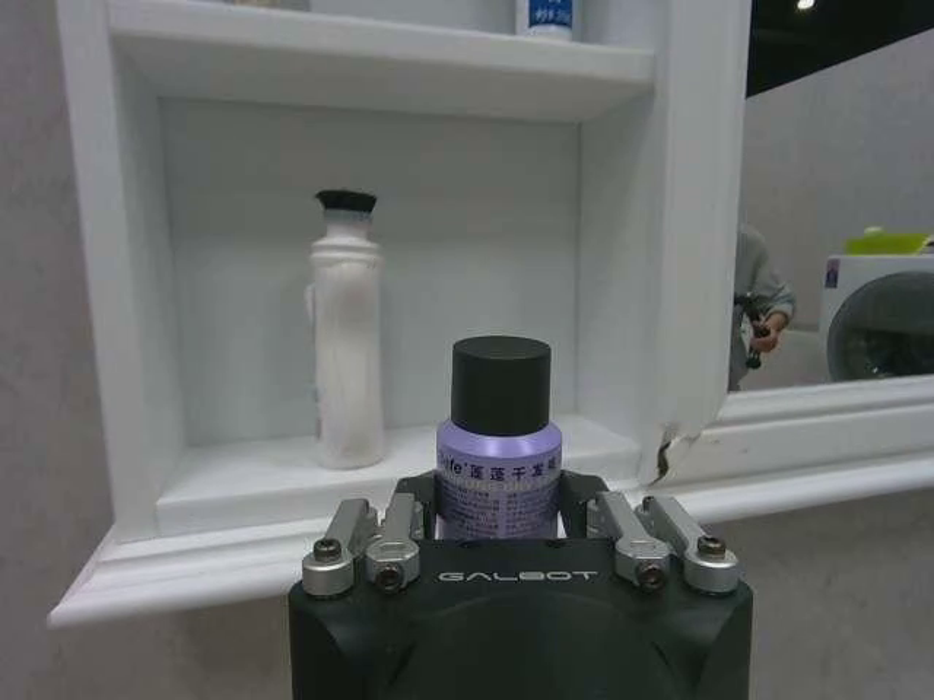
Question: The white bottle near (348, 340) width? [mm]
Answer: About 35 mm

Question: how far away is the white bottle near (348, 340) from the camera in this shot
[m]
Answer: About 0.295 m

